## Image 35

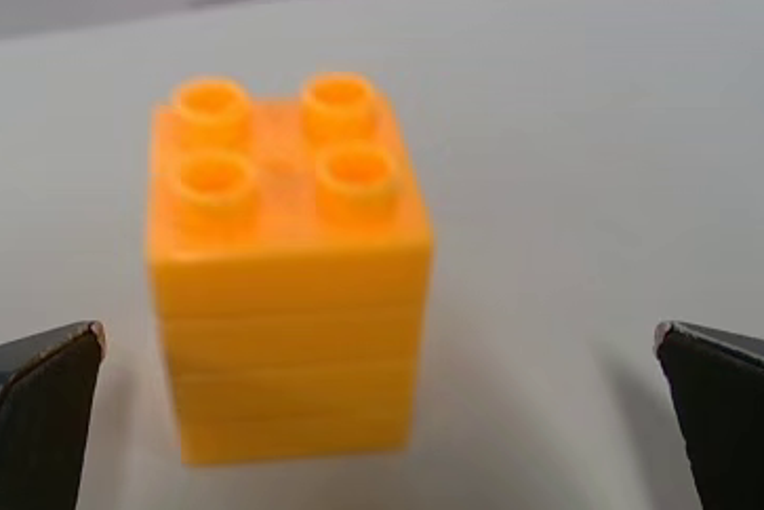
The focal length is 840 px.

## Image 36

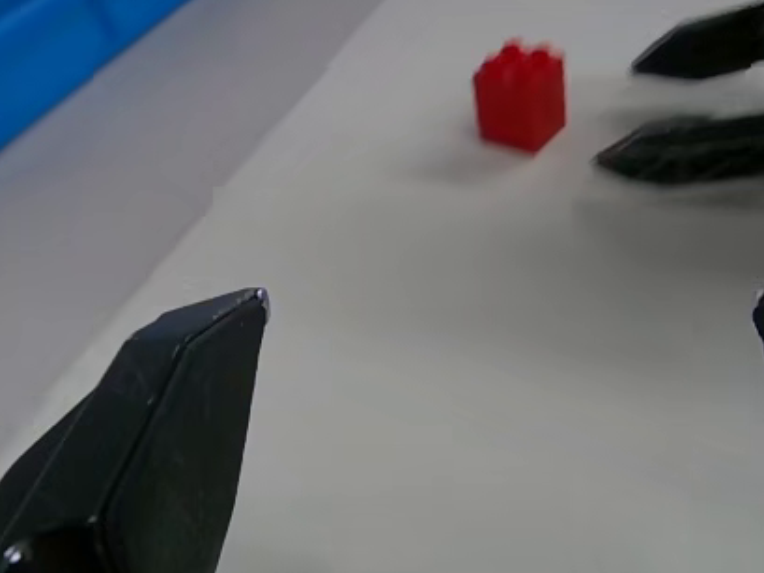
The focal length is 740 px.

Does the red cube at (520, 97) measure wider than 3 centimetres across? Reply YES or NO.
YES

